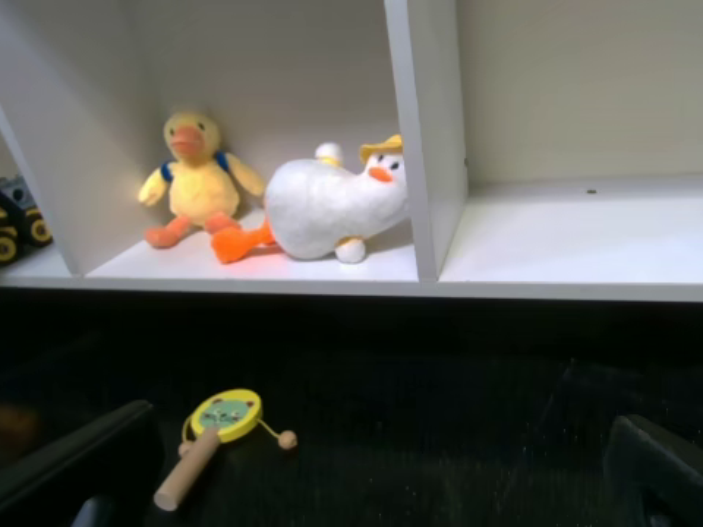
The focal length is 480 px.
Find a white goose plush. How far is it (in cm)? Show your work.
Location: (331, 207)
Endpoints: (303, 159), (315, 258)
Size in pixels = √((315 − 303)² + (258 − 159)²) = 100 px
Real size ≈ 7.6 cm
Distance from the camera = focal length × real size ÷ size in pixels = 480 × 7.6 ÷ 100 = 36.5 cm
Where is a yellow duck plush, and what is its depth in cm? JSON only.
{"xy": [195, 174], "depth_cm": 45.6}
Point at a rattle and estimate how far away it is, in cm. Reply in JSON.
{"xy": [224, 417], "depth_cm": 34.5}
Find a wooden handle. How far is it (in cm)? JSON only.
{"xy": [173, 491], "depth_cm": 28.7}
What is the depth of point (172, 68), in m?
0.483
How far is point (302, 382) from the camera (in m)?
0.390
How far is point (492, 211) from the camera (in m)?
0.422
